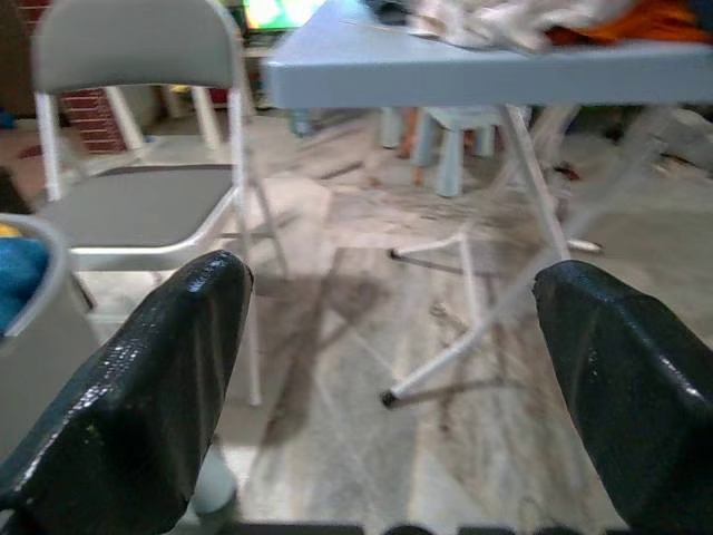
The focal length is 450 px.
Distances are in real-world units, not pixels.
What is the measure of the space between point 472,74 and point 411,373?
778 mm

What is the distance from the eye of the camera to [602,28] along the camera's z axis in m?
0.406

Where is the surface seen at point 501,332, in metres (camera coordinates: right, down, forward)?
(0.364, 0.175, 1.133)

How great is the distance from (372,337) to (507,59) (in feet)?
2.756

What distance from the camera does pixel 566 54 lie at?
0.399m

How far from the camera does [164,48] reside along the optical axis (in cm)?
92.4

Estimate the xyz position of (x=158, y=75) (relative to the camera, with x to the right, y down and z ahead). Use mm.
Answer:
(-412, -389, 933)

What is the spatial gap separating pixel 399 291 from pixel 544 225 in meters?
0.554

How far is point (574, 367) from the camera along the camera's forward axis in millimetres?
87

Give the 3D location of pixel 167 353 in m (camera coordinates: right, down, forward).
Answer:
(-0.027, 0.013, 0.065)

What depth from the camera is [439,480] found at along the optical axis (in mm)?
872

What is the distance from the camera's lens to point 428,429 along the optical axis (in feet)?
3.133

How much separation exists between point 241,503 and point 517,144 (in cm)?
82.6

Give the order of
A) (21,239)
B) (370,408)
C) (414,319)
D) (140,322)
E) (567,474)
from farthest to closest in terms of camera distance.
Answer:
(414,319) > (370,408) > (567,474) > (21,239) > (140,322)

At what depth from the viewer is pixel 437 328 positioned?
1156 millimetres

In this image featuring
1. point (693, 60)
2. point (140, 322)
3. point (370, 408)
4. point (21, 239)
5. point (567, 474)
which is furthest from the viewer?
point (370, 408)

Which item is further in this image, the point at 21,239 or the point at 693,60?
the point at 21,239

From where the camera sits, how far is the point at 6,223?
1.755 ft

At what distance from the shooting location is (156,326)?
0.068 metres

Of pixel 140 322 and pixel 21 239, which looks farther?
pixel 21 239

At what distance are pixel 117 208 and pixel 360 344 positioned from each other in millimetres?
629

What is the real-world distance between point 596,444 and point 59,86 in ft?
3.847
